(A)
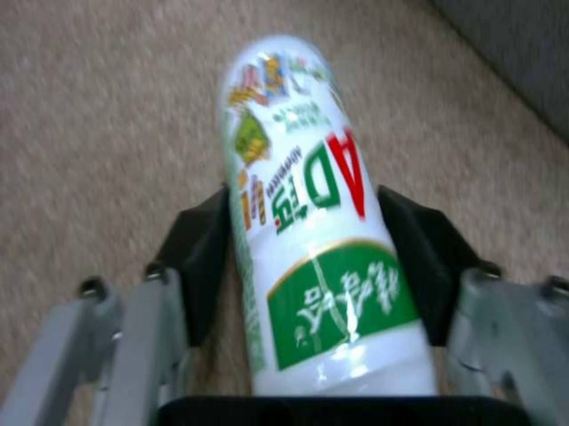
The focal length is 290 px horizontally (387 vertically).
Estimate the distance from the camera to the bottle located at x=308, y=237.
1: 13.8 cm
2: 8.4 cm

2

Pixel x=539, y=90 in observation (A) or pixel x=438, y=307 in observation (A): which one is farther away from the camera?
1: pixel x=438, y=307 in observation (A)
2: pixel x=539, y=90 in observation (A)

2

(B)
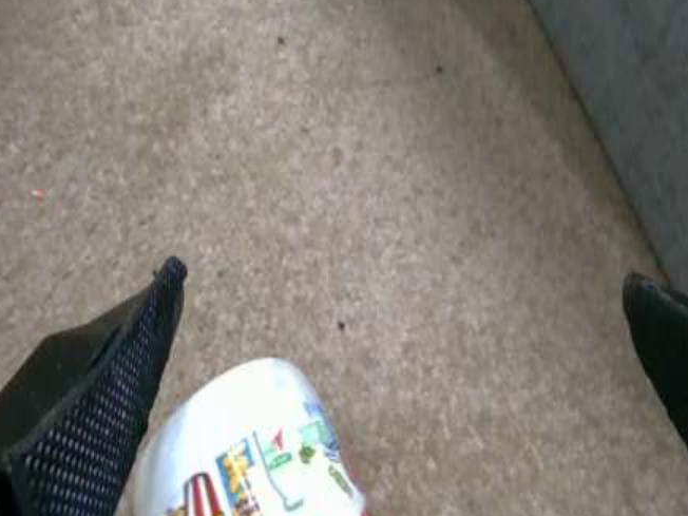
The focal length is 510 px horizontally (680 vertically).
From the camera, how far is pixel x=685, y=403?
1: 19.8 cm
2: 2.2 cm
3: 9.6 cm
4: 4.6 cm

3

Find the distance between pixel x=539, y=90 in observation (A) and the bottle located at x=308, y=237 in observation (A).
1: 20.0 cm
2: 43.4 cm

1

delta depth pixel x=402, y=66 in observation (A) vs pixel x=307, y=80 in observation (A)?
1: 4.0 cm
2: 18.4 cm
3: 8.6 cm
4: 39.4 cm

3

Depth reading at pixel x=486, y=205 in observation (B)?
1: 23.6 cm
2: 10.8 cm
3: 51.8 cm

1

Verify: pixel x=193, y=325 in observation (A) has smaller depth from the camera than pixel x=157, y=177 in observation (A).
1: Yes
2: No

1

